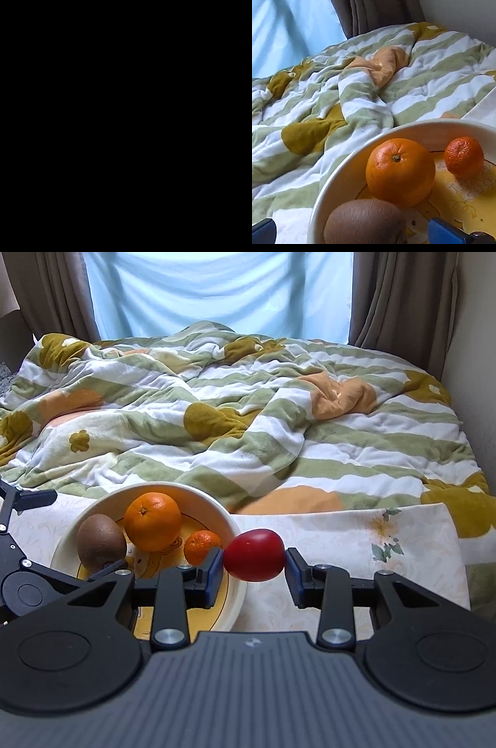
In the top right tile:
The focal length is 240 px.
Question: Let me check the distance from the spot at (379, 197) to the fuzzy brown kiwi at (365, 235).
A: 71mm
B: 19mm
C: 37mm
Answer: C

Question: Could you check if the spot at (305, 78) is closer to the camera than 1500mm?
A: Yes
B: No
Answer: A

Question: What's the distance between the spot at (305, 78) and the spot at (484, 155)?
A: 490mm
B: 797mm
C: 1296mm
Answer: B

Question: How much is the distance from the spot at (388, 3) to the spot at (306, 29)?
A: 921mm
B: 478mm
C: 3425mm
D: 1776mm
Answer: B

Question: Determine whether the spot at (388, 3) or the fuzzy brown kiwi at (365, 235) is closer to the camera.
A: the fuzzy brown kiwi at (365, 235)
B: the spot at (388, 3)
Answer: A

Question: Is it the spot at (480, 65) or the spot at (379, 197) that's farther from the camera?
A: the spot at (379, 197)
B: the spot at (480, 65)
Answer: B

